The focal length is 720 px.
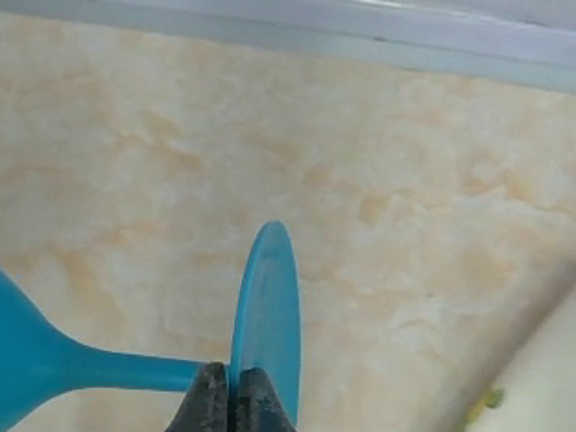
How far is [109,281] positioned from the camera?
0.416m

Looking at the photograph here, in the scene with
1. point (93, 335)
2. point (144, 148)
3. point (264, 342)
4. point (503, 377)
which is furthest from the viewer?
point (144, 148)

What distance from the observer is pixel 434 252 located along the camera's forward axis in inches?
16.83

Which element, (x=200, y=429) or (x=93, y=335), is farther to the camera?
(x=93, y=335)

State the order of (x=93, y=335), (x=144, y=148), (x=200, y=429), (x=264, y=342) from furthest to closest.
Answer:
(x=144, y=148) → (x=93, y=335) → (x=264, y=342) → (x=200, y=429)

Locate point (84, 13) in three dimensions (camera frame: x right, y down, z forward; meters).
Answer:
(-0.129, -0.127, 0.460)

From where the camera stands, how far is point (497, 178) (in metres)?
0.439

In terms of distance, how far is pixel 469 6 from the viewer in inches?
17.54

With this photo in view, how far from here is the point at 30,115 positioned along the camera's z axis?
438 mm

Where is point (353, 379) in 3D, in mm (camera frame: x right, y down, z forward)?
(37, 93, 409)

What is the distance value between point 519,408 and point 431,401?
0.053m

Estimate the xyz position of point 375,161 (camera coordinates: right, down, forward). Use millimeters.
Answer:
(51, -31, 439)

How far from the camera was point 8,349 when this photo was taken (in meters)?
0.167

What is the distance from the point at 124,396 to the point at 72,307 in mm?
60

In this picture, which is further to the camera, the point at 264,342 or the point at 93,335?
the point at 93,335

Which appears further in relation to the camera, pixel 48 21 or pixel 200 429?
pixel 48 21

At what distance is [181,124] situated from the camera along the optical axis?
0.440 meters

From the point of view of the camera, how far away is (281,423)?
109 mm

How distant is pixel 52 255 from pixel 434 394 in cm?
23.6

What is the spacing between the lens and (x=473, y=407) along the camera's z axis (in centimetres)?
38.7

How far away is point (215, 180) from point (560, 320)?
207 millimetres

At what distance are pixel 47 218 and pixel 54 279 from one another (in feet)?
0.122

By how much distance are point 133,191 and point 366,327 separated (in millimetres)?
159
